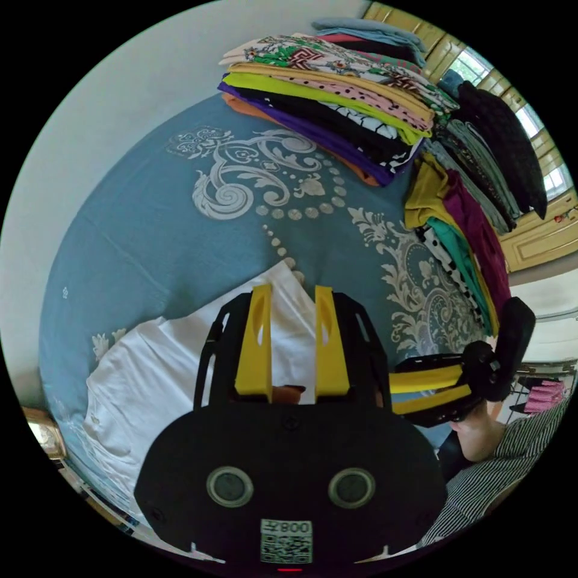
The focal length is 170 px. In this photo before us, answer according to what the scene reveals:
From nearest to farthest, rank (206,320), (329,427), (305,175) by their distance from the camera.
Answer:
(329,427) → (206,320) → (305,175)

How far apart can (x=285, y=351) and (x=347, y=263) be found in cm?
17.5

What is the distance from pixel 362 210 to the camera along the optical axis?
0.972ft

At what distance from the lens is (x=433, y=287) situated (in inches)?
11.80

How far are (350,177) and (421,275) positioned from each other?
259mm

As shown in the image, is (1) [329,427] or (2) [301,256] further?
(2) [301,256]

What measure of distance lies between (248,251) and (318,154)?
28.4cm

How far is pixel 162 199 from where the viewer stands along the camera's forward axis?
9.58 inches

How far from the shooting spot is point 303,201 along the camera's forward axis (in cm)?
28.1

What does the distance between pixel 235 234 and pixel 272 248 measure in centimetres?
6.5

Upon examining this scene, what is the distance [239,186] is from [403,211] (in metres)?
0.356

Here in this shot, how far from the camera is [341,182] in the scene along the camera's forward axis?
0.300 m

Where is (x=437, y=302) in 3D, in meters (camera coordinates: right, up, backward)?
(0.328, -0.020, -0.297)

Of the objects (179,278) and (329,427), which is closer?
(329,427)

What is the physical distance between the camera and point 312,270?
0.267m

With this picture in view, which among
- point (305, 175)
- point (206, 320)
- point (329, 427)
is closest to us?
point (329, 427)

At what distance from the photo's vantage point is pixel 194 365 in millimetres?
217

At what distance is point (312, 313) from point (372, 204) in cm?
26.1

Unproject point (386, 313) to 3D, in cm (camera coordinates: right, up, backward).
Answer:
(16.9, -3.5, -27.4)

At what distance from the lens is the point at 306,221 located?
0.908ft

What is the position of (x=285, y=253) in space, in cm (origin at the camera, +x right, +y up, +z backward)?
(-1.0, 6.3, -26.5)

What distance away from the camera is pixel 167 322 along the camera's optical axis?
0.217m

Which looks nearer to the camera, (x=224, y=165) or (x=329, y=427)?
(x=329, y=427)
